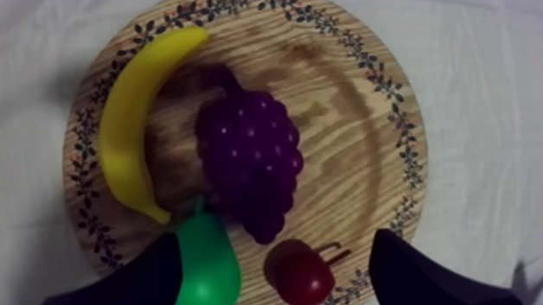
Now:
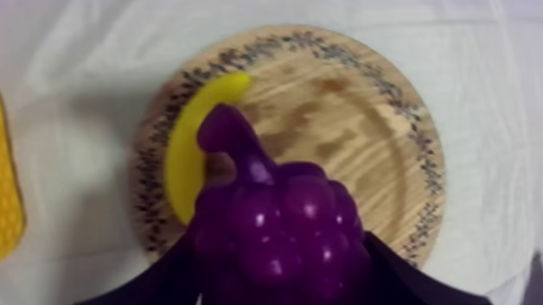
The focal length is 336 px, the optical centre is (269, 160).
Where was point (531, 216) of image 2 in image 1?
[517, 223]
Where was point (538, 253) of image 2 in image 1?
[521, 263]
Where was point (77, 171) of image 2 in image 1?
[14, 132]
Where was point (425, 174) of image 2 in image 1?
[405, 163]
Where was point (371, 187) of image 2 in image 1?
[340, 173]
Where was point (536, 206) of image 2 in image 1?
[523, 213]
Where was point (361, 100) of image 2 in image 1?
[336, 71]
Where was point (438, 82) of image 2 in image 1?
[426, 62]
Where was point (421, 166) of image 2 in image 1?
[400, 154]
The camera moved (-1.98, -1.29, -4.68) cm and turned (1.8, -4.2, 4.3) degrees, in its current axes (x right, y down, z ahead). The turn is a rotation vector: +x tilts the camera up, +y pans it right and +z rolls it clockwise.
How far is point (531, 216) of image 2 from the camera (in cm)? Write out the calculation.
Same point in image 1: (517, 223)
Lens distortion: too large to triangulate
Depth ~ 35.1 cm
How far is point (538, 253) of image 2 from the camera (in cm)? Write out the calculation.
Same point in image 1: (521, 263)
Lens distortion: too large to triangulate
Depth ~ 35.5 cm
